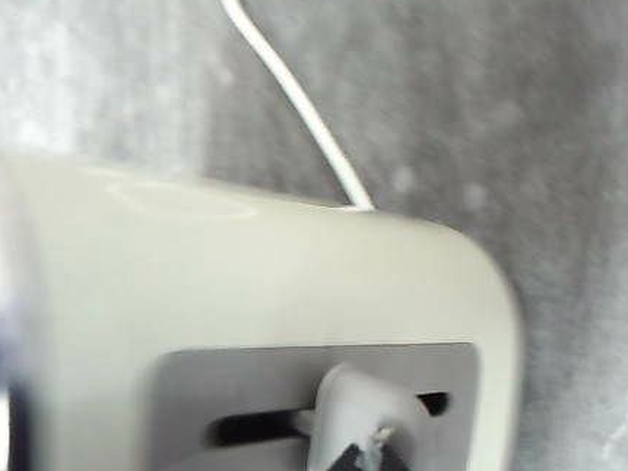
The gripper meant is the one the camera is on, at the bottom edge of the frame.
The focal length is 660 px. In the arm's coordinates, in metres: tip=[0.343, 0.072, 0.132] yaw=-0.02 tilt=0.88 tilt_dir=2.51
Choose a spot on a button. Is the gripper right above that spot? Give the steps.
Button: pixel (360, 408)
Going straight down, the gripper lands at: (423, 453)
Offset right in the picture ~ -0.008 m
Offset up in the picture ~ 0.010 m
Picture right, in the arm's axes = (cos(yaw), sin(yaw)) = (cos(-0.02), sin(-0.02)) = (1.000, -0.020)
Picture up, in the arm's axes = (-sin(yaw), cos(yaw)) = (0.020, 1.000)
Move = offset right * picture right + offset up * picture up = -0.008 * (1.000, -0.020) + 0.010 * (0.020, 1.000) = (-0.008, 0.010) m
New position = tip + move = (0.343, 0.072) + (-0.008, 0.010) = (0.335, 0.082) m
Length of the move = sqrt((-0.008)**2 + 0.010**2) = 0.013 m
Lined up (within 0.02 m)? 0.013 < 0.02, so yes
